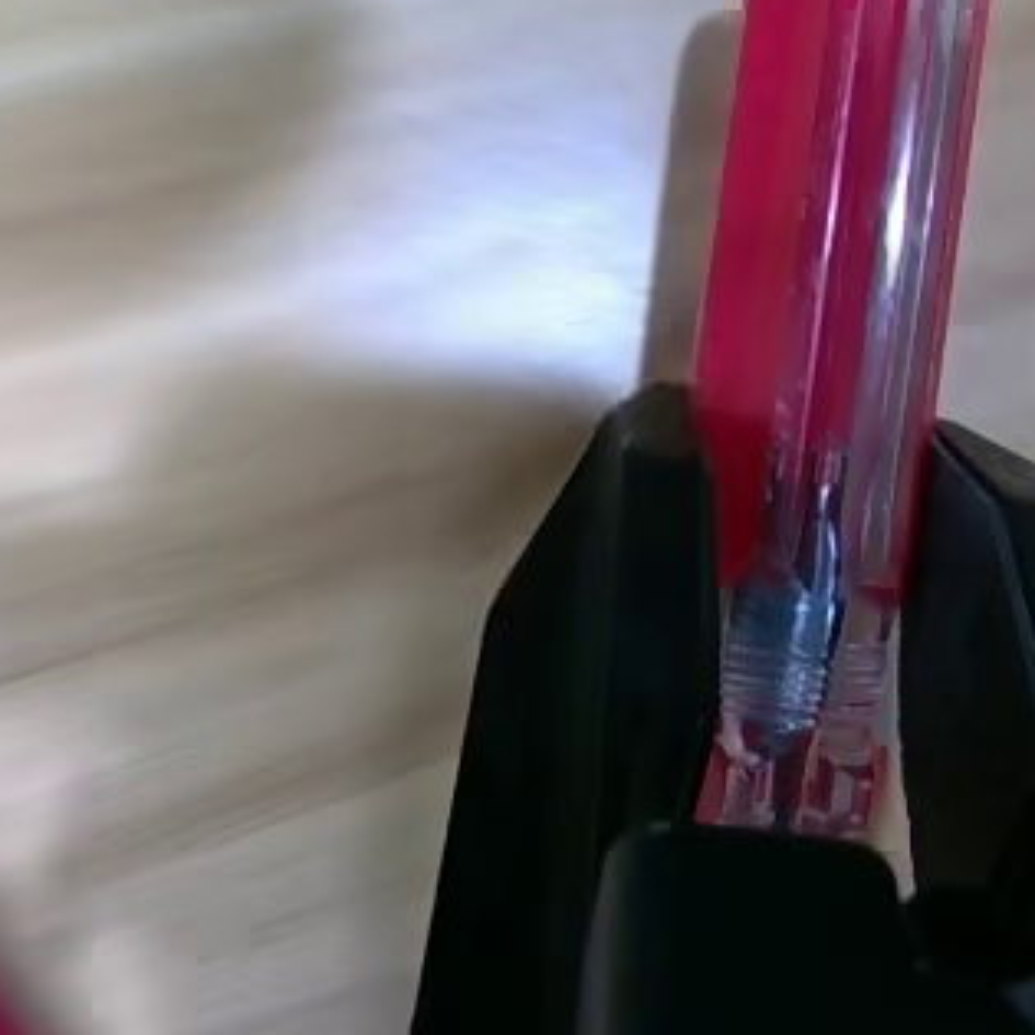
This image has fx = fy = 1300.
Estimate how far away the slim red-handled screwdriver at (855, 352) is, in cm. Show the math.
Real size ≈ 2.2 cm
Endpoints: (702, 332), (940, 364)
Size in the image = sqrt((940 - 702)^2 + (364 - 332)^2) = 240 px
Depth = focal length * real size / size in the image = 1300 * 2.2 / 240 = 11.9 cm
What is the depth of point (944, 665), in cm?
11.0
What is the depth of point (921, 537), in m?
0.122
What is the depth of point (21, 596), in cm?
13.5
